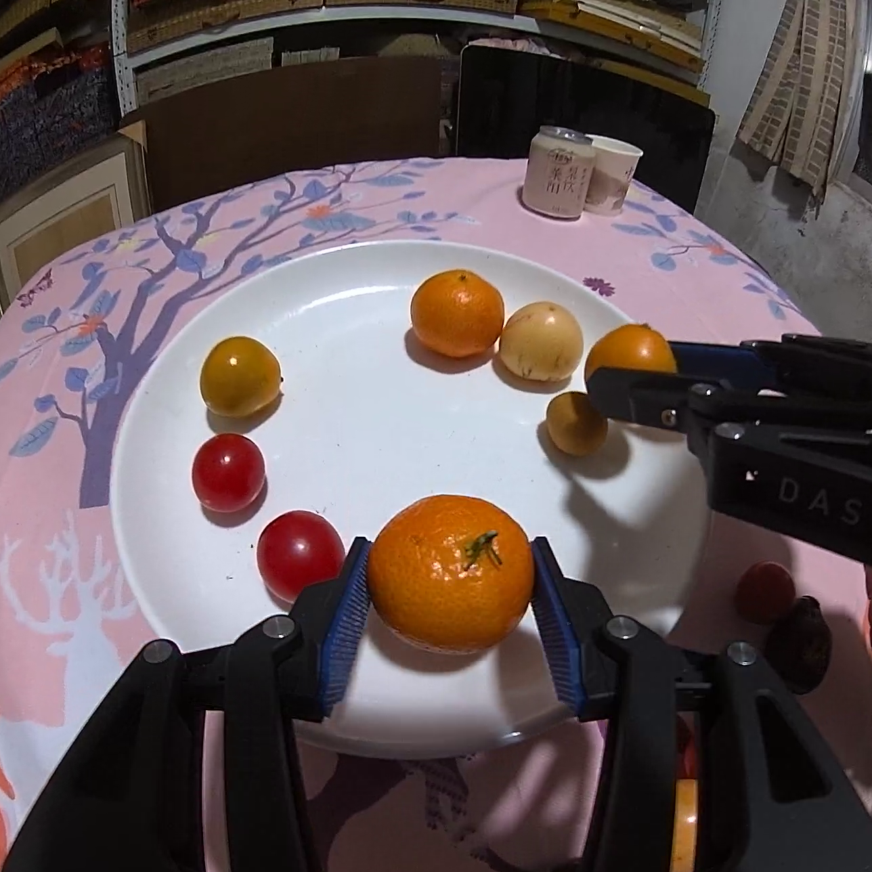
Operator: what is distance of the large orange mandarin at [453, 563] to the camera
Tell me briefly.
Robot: About 9.8 cm from the camera.
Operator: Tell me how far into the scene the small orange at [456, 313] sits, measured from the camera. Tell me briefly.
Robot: Around 18.9 cm.
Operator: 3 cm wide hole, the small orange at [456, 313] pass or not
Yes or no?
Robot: no
